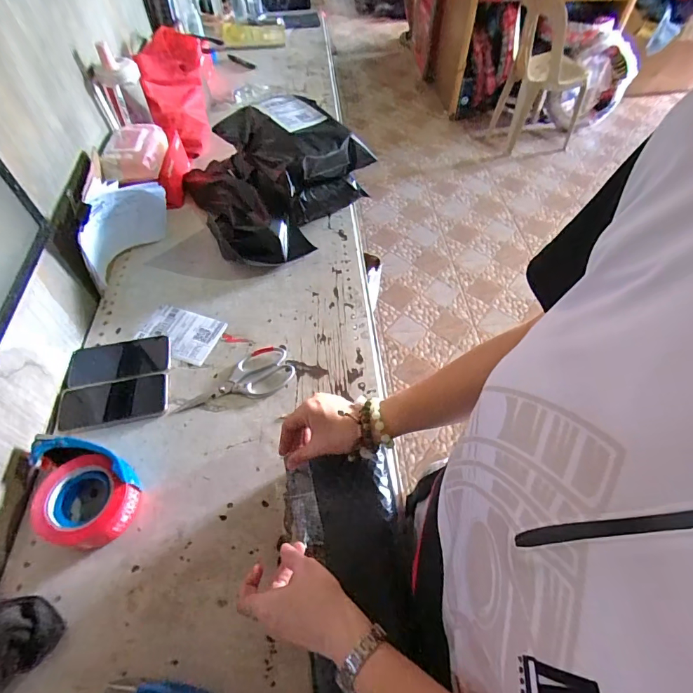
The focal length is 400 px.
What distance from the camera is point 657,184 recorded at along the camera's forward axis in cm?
19.2

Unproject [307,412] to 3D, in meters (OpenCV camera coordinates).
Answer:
(-0.047, 0.079, 0.477)

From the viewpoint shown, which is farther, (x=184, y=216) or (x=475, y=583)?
(x=184, y=216)

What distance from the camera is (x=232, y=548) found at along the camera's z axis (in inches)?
20.97

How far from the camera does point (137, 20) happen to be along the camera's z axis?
106.1 cm

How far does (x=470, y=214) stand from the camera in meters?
2.283

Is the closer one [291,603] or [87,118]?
[291,603]

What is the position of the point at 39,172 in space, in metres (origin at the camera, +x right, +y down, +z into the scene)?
(-0.505, -0.286, 0.650)

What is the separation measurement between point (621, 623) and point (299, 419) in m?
0.384

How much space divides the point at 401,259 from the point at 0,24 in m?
1.648

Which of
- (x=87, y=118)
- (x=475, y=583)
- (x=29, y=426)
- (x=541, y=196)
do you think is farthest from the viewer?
(x=541, y=196)

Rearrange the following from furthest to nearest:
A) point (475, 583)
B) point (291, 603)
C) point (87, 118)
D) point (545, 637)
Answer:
point (87, 118) > point (291, 603) > point (475, 583) > point (545, 637)

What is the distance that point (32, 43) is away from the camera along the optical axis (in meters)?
0.660

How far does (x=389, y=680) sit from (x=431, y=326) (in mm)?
1559

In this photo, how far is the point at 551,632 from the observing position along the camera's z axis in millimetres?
165

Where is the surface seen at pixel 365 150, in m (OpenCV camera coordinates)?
(0.040, -0.424, 0.855)

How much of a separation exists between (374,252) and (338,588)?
1.829m

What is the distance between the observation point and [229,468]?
59.3cm

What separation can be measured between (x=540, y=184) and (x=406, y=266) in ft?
3.792

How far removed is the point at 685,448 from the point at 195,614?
0.548 metres

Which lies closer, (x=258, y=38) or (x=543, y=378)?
(x=543, y=378)

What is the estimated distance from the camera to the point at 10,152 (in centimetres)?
58.9

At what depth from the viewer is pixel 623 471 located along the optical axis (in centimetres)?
16.0
